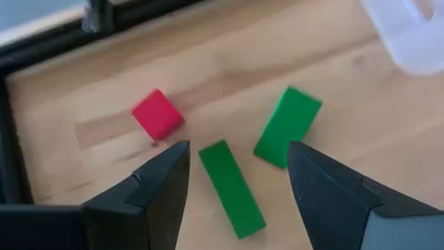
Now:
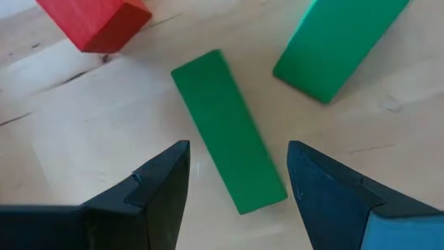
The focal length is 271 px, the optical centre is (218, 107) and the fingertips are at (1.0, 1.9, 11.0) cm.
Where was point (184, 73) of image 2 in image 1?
[206, 152]
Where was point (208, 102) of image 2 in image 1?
[219, 168]
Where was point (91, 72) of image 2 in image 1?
[145, 153]
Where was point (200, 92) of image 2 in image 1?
[215, 163]
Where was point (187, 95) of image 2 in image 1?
[208, 164]
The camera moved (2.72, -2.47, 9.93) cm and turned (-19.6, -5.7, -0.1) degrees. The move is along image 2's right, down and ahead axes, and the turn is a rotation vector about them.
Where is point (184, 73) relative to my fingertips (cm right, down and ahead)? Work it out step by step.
Match in image 1: (206, 152)
Lens distortion: small
Corrected for the turn = (206, 152) rotated by (19.6, 5.7, 0.1) degrees = (233, 58)
Shift in x = 233 - 184 = 49 px
Pixels from centre = 233 - 218 = 15 px
Depth = (focal length * move right - pixels from centre * move ahead) / shift = (271 * 2.72 - 15 * 9.93) / 49 = (737.12 - 148.95) / 49 = 588.17 / 49 = 12.0 cm
Right of the camera = (x - centre x) * depth / focal length = (184 - 218) * 12.0 / 271 = -1.5 cm
Down from the camera = (y - centre y) * depth / focal length = (73 - 107) * 12.0 / 271 = -1.5 cm
Offset = (right, down, depth) - fingertips = (-1.5, -1.5, 12.0) - (1.0, 1.9, 11.0) = (-2.5, -3.4, 1.0) cm
Would the fingertips close on that exact spot? no
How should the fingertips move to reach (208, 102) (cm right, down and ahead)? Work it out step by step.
Match in image 1: (219, 168)
Lens distortion: small
Corrected for the turn = (219, 168) rotated by (19.6, 5.7, 0.1) degrees = (246, 74)
Shift in x = 246 - 208 = 38 px
Pixels from centre = 246 - 218 = 28 px
Depth = (focal length * move right - pixels from centre * move ahead) / shift = (271 * 2.72 - 28 * 9.93) / 38 = (737.12 - 278.04) / 38 = 459.08 / 38 = 12.1 cm
Right of the camera = (x - centre x) * depth / focal length = (208 - 218) * 12.1 / 271 = -0.4 cm
Down from the camera = (y - centre y) * depth / focal length = (102 - 107) * 12.1 / 271 = -0.2 cm
Offset = (right, down, depth) - fingertips = (-0.4, -0.2, 12.1) - (1.0, 1.9, 11.0) = (-1.4, -2.1, 1.1) cm
Would the fingertips close on that exact spot? no
